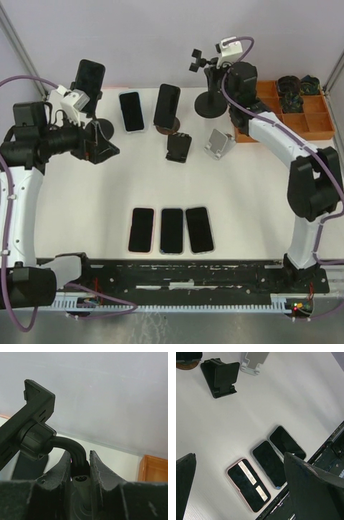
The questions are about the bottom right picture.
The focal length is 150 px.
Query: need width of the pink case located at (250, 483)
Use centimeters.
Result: 6.6cm
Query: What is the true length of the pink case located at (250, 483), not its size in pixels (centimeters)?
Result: 14.4cm
